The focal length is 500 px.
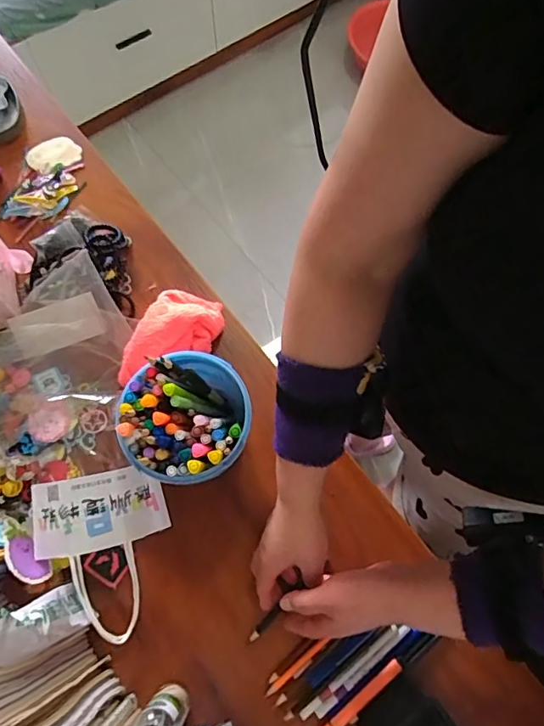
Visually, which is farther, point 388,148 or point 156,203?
point 156,203

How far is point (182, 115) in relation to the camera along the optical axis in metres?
1.88

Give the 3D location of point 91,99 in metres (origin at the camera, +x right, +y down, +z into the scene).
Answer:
(-0.583, -0.850, 1.604)

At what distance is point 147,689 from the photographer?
52.7 centimetres

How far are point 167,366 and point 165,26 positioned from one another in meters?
1.50

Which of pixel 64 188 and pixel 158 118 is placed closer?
pixel 64 188

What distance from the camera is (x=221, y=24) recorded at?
1682mm

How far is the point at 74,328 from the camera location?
0.62 metres

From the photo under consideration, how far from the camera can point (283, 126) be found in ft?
7.15

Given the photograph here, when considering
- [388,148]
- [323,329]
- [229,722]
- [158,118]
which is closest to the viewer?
[388,148]

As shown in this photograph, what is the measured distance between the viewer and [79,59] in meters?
1.46

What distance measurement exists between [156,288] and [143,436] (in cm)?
27.1

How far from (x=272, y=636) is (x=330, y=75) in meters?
2.08

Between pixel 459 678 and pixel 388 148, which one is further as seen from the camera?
pixel 459 678

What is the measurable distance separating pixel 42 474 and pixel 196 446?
0.23m

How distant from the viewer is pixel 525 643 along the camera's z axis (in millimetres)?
371

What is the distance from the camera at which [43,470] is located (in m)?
0.59

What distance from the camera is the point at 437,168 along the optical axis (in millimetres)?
280

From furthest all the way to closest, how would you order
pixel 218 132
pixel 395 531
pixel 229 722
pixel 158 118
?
1. pixel 218 132
2. pixel 158 118
3. pixel 395 531
4. pixel 229 722

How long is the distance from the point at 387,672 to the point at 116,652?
0.29 metres

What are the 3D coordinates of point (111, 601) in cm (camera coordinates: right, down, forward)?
(-17.7, 26.4, 55.6)

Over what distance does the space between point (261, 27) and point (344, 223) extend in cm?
184.7

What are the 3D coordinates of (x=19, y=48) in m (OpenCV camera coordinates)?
(-0.661, -0.825, 1.305)
